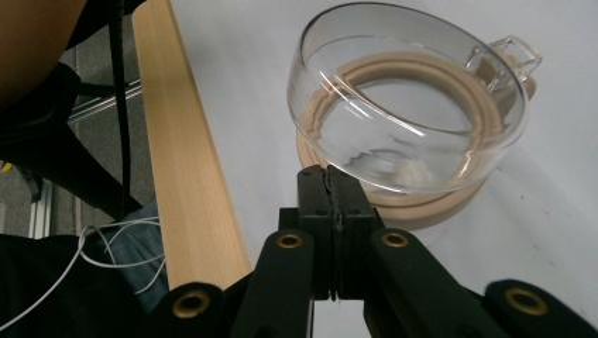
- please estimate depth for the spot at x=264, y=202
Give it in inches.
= 8.8
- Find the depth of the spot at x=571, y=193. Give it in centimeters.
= 18.4
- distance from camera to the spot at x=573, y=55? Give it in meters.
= 0.222
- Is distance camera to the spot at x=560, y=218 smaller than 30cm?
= yes
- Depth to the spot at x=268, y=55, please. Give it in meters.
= 0.285
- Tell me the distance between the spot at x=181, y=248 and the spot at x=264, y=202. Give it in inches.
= 3.1
